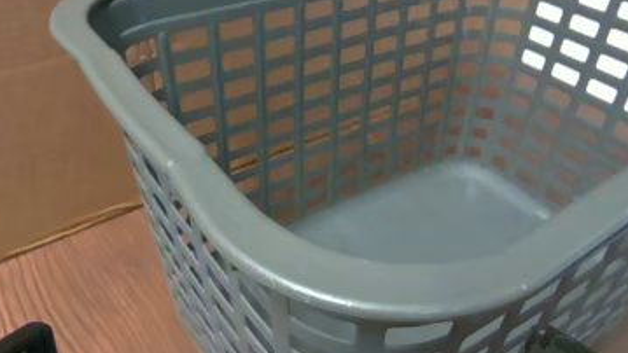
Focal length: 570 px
the point at x=126, y=23 range from camera: 33.7 cm
the point at x=434, y=159 camera range: 60.1 cm
nearest to cam (the point at x=270, y=329|the point at x=422, y=224): the point at x=270, y=329
the point at x=532, y=214 observed depth: 56.0 cm
point-to-point distance the point at x=42, y=250–the point at x=126, y=23: 28.8 cm
the point at x=13, y=65 range from camera: 42.9 cm
